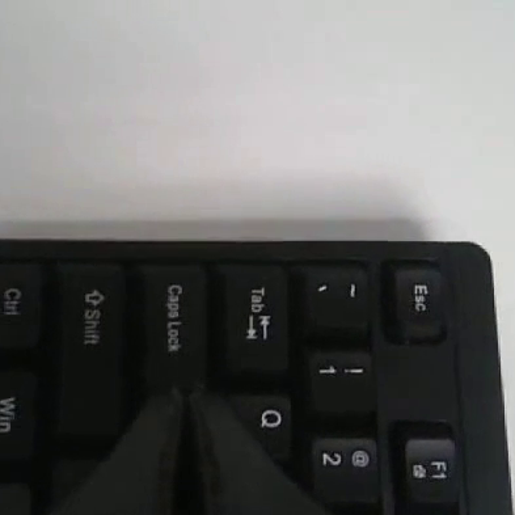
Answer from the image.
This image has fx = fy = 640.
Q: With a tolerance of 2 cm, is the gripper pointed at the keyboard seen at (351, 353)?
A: no
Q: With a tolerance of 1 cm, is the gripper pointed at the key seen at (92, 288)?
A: no
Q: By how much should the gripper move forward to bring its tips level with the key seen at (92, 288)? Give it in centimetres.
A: approx. 3.9 cm
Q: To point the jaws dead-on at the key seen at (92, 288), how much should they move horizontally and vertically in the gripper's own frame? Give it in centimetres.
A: 2.1 cm left, then 2.1 cm up
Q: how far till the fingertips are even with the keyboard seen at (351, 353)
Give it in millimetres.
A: approx. 33 mm
